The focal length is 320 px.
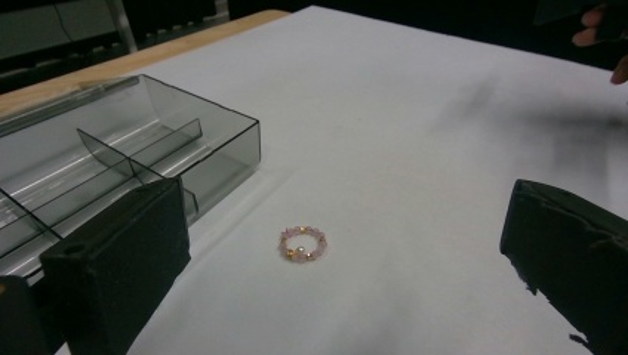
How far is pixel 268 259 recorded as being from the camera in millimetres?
186

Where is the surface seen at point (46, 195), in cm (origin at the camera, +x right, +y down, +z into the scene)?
(-17.8, 1.2, 21.2)

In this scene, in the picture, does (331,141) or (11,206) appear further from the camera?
(331,141)

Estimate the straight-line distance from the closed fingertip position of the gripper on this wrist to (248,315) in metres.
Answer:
0.089

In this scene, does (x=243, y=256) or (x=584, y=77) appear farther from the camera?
(x=584, y=77)

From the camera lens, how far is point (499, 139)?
28.9 centimetres

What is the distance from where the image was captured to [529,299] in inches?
6.85

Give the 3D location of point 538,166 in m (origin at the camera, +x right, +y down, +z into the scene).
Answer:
(0.184, -0.009, 0.262)

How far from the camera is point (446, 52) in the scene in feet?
1.444

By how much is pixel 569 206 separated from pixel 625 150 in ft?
1.026

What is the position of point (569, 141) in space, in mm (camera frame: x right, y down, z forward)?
(233, -33, 291)

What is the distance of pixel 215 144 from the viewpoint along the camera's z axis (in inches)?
9.84

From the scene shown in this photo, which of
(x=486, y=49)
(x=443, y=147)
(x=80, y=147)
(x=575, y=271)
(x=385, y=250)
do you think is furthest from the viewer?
(x=486, y=49)

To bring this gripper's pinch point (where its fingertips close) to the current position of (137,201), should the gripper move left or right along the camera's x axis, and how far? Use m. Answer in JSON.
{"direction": "left", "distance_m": 0.050}

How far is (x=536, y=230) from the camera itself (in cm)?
7.3

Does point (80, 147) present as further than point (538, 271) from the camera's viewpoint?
Yes

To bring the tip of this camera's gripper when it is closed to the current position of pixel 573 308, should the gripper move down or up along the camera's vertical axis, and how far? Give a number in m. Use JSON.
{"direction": "down", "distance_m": 0.019}

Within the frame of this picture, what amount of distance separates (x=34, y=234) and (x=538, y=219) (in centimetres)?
23.9

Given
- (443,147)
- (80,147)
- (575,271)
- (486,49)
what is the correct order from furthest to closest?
(486,49) → (443,147) → (80,147) → (575,271)

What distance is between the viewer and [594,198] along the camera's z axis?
0.236 meters

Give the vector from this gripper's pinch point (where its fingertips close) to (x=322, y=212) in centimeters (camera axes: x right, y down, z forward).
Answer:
(-0.4, 1.6, 10.1)

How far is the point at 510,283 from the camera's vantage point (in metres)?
0.181

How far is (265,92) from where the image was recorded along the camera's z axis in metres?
0.335

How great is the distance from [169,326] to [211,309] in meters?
0.020

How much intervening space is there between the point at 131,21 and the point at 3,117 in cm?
157.9

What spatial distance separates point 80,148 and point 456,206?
27.8 cm

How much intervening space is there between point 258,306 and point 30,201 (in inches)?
6.66
